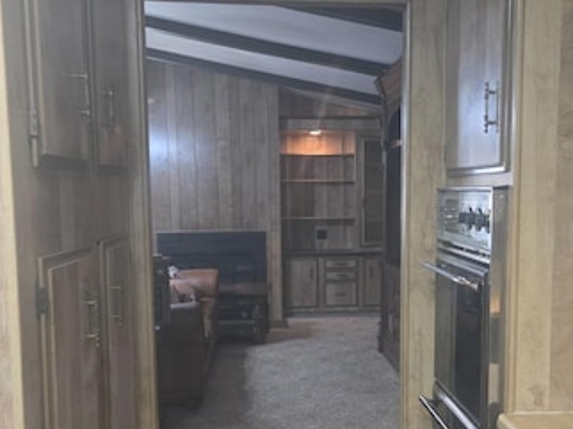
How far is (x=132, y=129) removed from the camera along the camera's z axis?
2581mm

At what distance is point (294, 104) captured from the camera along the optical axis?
29.8ft

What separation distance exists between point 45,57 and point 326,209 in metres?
7.74

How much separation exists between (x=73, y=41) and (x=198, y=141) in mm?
7132

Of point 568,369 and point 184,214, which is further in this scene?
point 184,214

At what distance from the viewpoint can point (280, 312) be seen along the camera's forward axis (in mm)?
8634

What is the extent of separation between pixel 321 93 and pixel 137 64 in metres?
6.37

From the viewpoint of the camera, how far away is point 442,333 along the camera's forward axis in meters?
2.47

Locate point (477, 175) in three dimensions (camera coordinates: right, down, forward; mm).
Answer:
(570, -116, 2186)

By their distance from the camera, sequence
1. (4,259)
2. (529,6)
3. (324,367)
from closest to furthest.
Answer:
(4,259), (529,6), (324,367)

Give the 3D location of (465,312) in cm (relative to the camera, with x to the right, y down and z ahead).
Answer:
(54, 29, 219)

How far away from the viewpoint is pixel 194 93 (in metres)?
8.87

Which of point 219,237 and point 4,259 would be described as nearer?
point 4,259

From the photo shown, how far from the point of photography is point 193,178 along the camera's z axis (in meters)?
8.91

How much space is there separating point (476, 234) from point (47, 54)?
47.6 inches

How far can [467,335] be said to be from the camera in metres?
2.18

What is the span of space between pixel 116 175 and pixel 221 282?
6109mm

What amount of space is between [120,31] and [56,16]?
80cm

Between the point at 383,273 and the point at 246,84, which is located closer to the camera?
the point at 383,273

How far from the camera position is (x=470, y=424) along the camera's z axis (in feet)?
6.90

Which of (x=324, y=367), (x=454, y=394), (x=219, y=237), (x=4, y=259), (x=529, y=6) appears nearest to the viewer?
(x=4, y=259)

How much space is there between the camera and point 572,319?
1897 mm

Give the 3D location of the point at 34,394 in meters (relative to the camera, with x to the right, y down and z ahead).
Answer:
(-0.48, 0.35, 1.46)
